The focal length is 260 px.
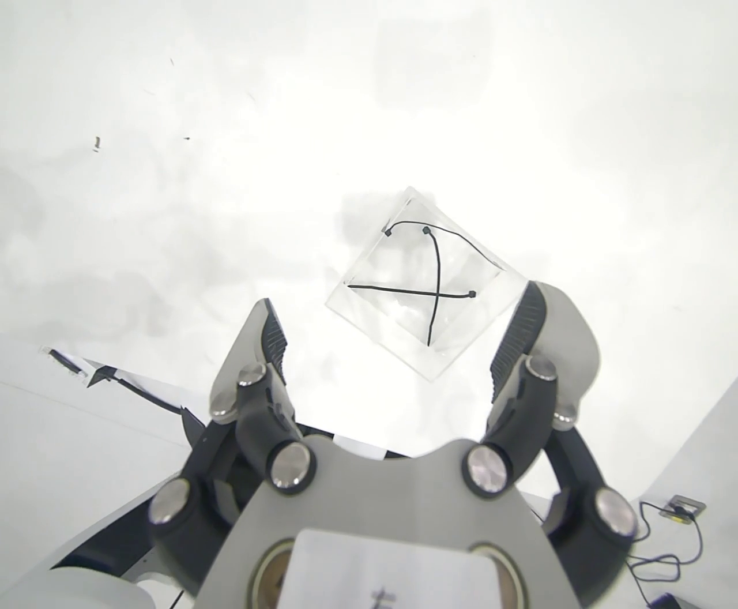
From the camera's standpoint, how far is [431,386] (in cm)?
22.8

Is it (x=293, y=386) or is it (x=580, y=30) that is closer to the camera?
(x=580, y=30)

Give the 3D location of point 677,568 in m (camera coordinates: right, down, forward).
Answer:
(1.259, 1.248, 1.099)

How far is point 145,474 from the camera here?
132.0 cm

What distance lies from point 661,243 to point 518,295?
97 mm

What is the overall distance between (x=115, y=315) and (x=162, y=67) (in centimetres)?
21.9

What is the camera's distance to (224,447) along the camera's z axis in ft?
0.245

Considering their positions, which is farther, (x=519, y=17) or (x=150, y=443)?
(x=150, y=443)

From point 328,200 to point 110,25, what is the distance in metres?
0.190

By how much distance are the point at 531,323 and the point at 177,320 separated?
29.1 cm

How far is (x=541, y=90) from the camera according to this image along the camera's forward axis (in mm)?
159

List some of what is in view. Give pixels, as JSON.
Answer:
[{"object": "small clear box", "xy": [398, 340]}]

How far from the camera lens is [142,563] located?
418mm

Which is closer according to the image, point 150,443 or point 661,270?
point 661,270

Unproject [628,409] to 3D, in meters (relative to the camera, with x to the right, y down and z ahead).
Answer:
(0.197, 0.103, 0.213)

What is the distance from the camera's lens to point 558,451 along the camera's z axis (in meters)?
0.072

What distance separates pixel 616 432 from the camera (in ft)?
0.720

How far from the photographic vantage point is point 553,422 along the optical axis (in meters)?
0.070
